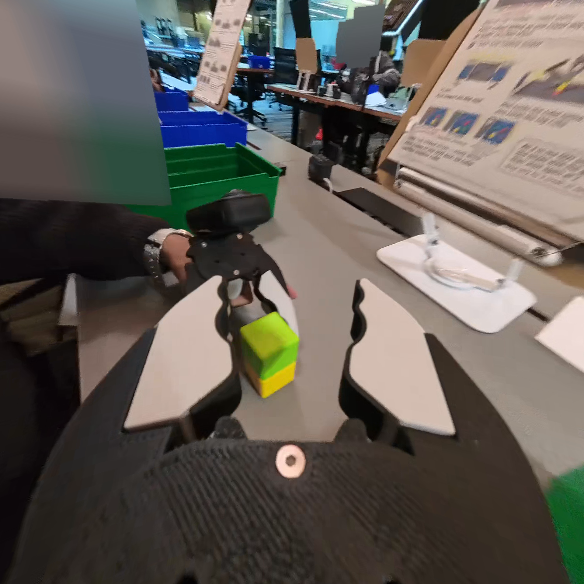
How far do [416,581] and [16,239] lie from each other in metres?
0.425

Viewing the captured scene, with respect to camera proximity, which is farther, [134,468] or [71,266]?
[71,266]

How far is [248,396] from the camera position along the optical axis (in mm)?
266

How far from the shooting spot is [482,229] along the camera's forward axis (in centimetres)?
28.7

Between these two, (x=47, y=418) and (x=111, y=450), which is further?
(x=47, y=418)

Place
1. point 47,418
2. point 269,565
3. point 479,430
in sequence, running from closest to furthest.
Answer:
point 269,565, point 479,430, point 47,418

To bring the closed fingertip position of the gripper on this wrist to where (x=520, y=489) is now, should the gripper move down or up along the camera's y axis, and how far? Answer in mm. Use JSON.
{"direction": "down", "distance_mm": 48}

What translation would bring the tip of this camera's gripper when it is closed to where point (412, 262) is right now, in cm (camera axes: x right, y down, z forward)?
(22.6, -4.8, 31.3)

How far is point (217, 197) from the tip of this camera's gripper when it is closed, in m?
0.367

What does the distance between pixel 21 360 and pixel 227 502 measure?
15.04 inches

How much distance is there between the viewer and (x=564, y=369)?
31.6 cm

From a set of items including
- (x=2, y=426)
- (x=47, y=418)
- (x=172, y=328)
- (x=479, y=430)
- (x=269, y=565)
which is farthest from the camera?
(x=47, y=418)

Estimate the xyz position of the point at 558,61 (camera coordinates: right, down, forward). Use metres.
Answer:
(0.273, -0.236, 0.251)

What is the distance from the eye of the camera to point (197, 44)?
4.677 m

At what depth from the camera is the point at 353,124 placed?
6.586 feet

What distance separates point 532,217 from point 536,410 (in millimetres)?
212

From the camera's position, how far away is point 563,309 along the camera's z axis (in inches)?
15.59

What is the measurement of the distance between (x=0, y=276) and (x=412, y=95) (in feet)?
7.499

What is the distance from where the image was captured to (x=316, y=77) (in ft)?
7.713

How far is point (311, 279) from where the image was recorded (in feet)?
1.351

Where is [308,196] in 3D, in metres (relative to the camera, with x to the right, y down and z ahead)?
(0.044, -0.255, 0.651)

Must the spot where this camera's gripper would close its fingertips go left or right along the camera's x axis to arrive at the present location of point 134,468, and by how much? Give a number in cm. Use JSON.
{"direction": "left", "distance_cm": 3.3}

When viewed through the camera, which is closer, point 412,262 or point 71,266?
point 71,266

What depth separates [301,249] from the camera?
47.1cm

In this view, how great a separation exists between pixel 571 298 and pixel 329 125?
2.583 metres

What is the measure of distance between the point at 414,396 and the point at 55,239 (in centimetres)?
39.3

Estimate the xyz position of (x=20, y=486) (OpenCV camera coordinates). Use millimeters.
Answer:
(-223, 160, 201)
